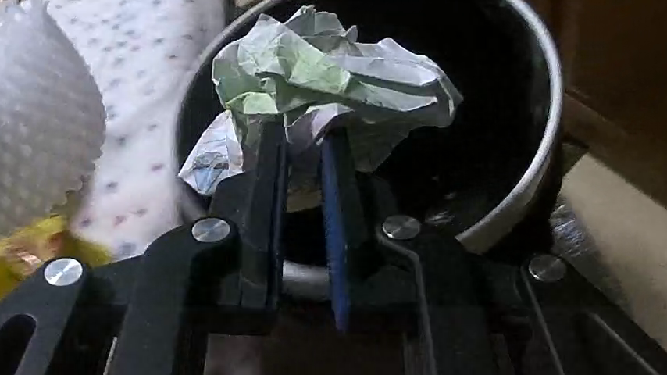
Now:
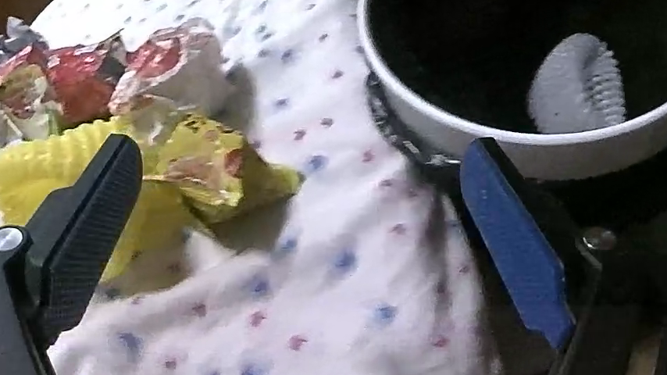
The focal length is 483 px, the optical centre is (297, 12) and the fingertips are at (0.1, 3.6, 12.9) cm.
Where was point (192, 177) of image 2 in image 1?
[21, 252]
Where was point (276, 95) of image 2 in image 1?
[108, 177]
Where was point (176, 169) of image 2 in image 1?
[11, 242]
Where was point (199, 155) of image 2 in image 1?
[30, 234]
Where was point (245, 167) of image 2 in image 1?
[64, 247]
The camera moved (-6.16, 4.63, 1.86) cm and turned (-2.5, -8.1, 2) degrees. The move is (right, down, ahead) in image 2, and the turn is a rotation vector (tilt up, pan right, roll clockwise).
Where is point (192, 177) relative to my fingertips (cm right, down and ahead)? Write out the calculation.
Same point in image 1: (21, 252)
Lens distortion: too large to triangulate
Estimated depth ≈ 20.1 cm
Right of the camera ≈ -4.6 cm
Down from the camera ≈ 7.3 cm
Offset = (right, down, depth) - fingertips = (-4.6, 7.3, 20.1) - (0.1, 3.6, 12.9) = (-4.7, 3.7, 7.2) cm
If I closed now, would that point be between the fingertips? no
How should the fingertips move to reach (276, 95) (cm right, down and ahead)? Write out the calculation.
Same point in image 1: (108, 177)
Lens distortion: too large to triangulate
Estimated depth ≈ 26.7 cm
Right of the camera = (x - centre x) · depth / focal length = (276 - 297) · 26.7 / 483 = -1.2 cm
Down from the camera = (y - centre y) · depth / focal length = (95 - 12) · 26.7 / 483 = 4.6 cm
Offset = (right, down, depth) - fingertips = (-1.2, 4.6, 26.7) - (0.1, 3.6, 12.9) = (-1.3, 1.0, 13.8) cm
If I closed now, would that point be between the fingertips? no
